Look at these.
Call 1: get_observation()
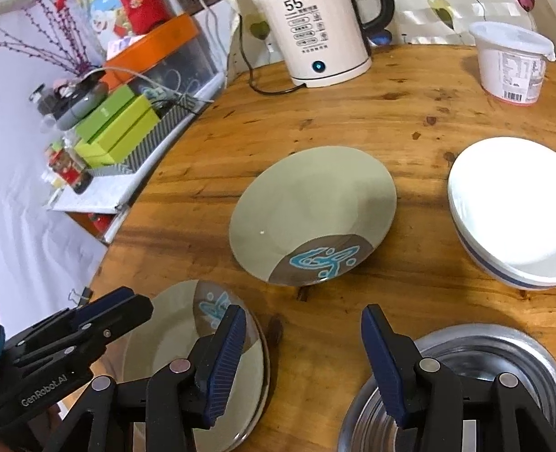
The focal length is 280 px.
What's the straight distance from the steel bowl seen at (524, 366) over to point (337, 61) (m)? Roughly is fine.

about 0.43 m

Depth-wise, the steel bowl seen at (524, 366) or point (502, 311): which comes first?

the steel bowl seen at (524, 366)

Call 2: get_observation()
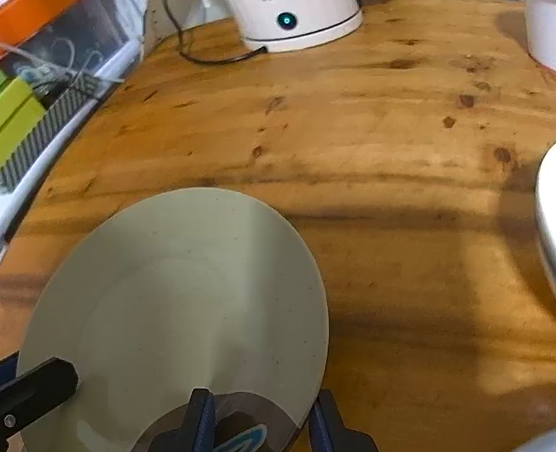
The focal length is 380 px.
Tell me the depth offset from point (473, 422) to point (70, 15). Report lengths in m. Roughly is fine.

about 0.39 m

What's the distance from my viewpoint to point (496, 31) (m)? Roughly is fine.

about 0.33 m

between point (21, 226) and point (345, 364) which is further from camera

point (21, 226)

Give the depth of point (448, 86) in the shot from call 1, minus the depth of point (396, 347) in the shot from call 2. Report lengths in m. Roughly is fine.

0.13 m

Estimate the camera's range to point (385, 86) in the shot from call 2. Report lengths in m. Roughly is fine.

about 0.30 m

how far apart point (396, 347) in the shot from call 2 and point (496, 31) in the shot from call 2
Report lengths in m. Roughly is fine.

about 0.37 m

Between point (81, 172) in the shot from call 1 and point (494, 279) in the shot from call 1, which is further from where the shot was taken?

point (81, 172) in the shot from call 1

